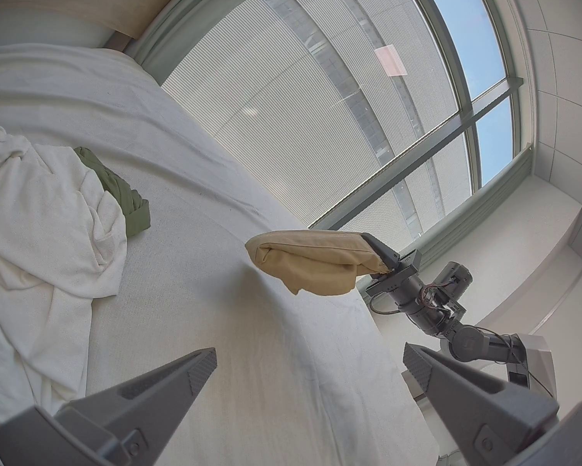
Q: Is the spot at pixel x=424, y=144 in front of the spot at pixel x=435, y=361, as seen from the camera?
A: No.
Q: Is the spot at pixel x=205, y=150 in front of the spot at pixel x=345, y=94, as seen from the camera?
A: Yes.
Q: Is the spot at pixel x=482, y=258 in front of the spot at pixel x=133, y=310, as seen from the camera?
A: No.
Q: I want to know how far the spot at pixel x=235, y=248 is from the camera.
A: 44.6 cm.
Q: What's the straight distance from the spot at pixel x=435, y=361 over to the spot at pixel x=235, y=248?
A: 42.9 cm.
